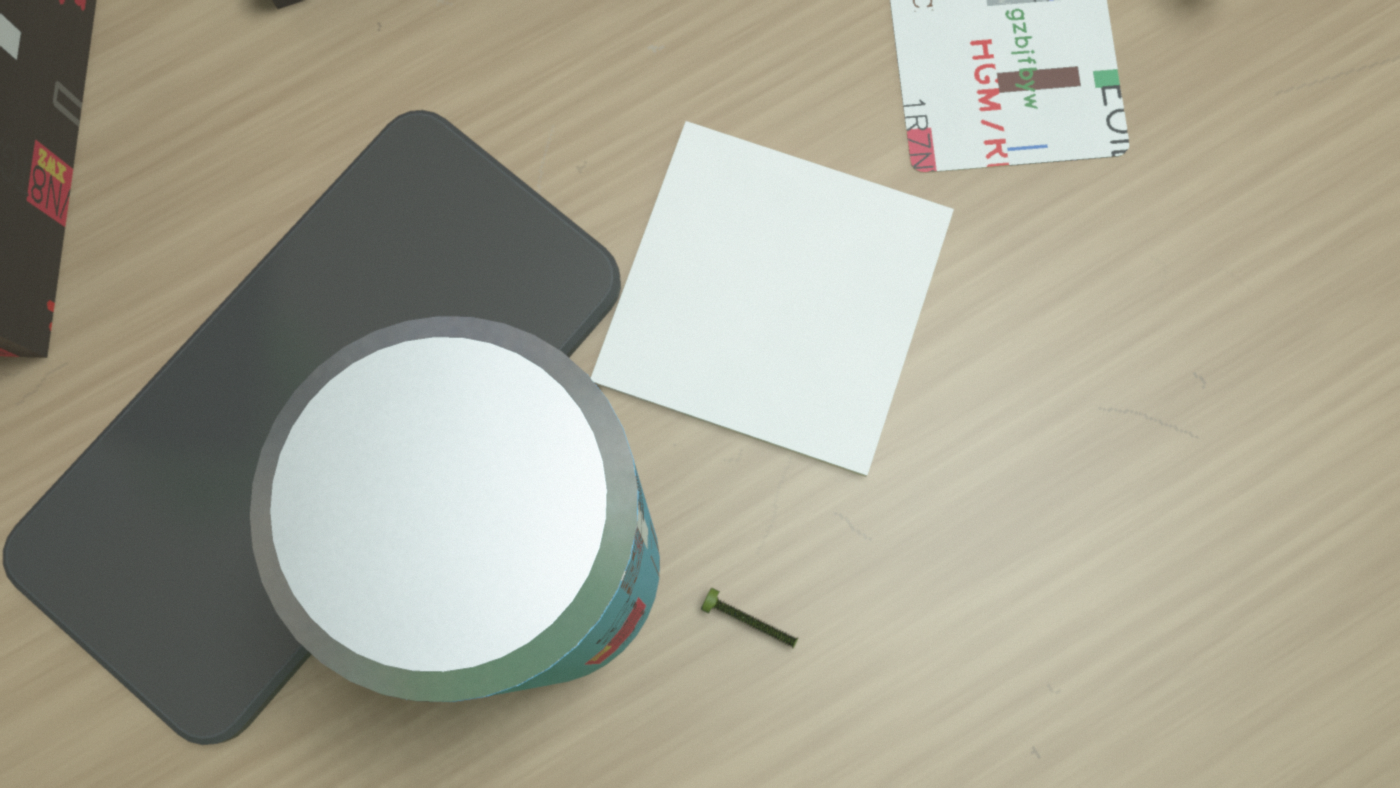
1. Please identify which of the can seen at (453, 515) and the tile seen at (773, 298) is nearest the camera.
The can.
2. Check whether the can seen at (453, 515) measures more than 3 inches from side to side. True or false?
False.
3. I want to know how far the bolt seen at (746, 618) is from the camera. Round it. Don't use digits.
Twelve inches.
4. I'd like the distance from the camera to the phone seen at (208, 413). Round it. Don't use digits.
Twelve inches.
